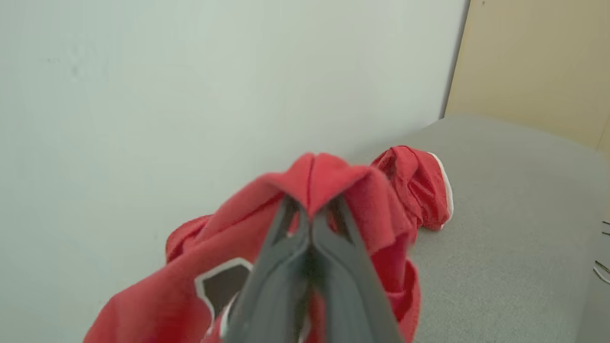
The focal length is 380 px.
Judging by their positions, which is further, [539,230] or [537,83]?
[537,83]

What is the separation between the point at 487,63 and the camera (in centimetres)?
143.8

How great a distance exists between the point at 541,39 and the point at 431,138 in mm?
613

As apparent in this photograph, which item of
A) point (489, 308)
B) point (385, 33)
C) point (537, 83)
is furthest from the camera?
point (537, 83)

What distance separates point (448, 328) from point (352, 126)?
0.73m

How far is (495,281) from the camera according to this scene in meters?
0.56

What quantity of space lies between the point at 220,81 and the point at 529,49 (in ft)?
3.89

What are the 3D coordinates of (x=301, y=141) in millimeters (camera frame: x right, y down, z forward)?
(-7, -77, 957)

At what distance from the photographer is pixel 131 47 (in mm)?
565

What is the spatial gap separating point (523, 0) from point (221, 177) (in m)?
1.26

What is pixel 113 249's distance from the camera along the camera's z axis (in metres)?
0.63

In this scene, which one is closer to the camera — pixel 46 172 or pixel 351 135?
pixel 46 172

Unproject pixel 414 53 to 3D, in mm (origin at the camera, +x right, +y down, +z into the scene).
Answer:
(385, -414, 1306)

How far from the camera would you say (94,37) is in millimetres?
521

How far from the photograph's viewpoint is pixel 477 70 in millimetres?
1467

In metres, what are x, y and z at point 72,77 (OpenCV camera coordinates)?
(-0.324, -0.131, 0.513)

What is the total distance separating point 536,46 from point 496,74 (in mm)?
161

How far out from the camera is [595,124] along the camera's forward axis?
1247 mm

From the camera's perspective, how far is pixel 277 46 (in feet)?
2.60

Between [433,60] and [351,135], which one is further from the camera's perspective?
[433,60]

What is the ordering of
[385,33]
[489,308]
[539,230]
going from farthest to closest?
[385,33]
[539,230]
[489,308]

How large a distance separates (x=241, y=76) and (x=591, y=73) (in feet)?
3.94

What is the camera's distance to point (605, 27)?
3.827 feet
